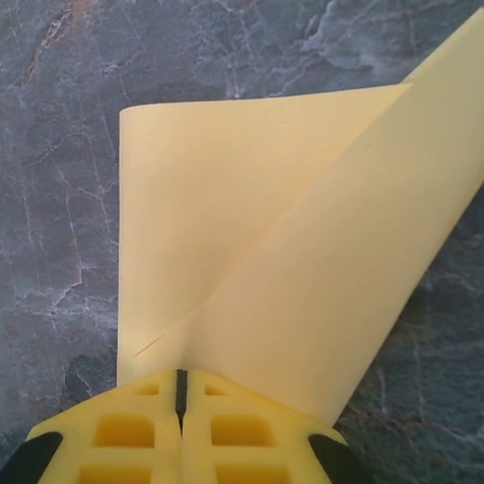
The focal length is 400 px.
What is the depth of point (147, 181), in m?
0.093
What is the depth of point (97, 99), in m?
0.101
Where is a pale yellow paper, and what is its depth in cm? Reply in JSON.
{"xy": [286, 222], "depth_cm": 7.6}
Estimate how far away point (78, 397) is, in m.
0.122
